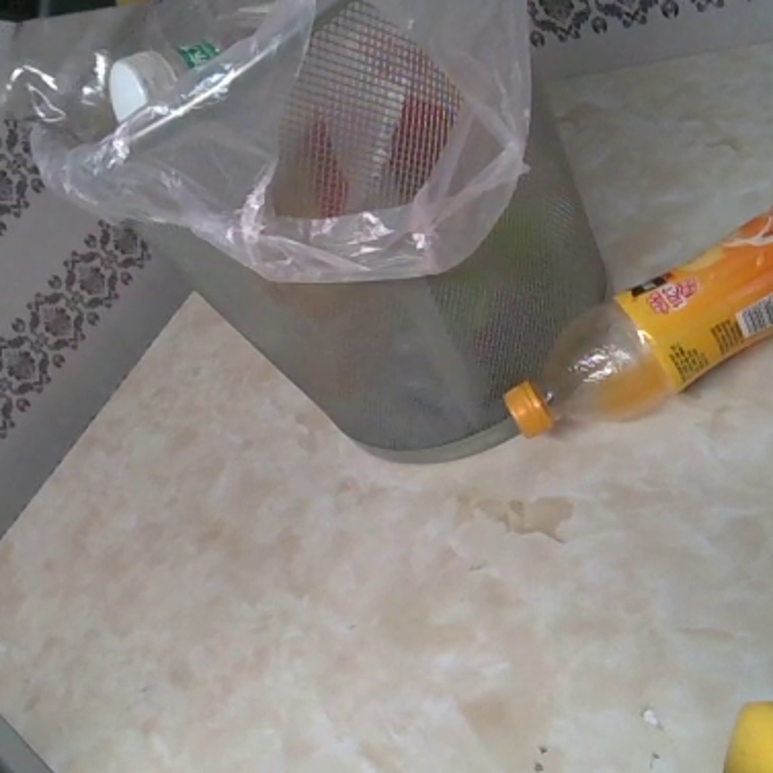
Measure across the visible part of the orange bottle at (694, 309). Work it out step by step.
True size ≈ 5.5 cm
Opposite edges: (673, 270), (723, 362)
Size in the image = √((723 - 673)² + (362 - 270)²) = 105 px
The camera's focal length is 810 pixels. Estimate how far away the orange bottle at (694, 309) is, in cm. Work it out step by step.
Depth = focal length · true size / size in the image = 810 · 5.5 / 105 = 42.4 cm
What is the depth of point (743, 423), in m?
0.419
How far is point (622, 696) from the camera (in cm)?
37.0
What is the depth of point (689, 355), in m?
0.417
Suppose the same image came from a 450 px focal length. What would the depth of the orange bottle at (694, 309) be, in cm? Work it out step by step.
Depth = focal length · true size / size in the image = 450 · 5.5 / 105 = 23.6 cm
